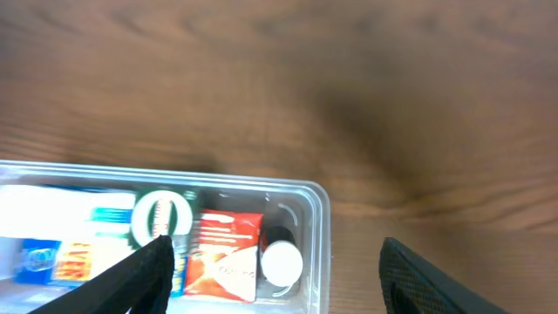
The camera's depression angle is 77 deg.
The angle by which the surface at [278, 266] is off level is 5 deg.
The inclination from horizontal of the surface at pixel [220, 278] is 5 deg.
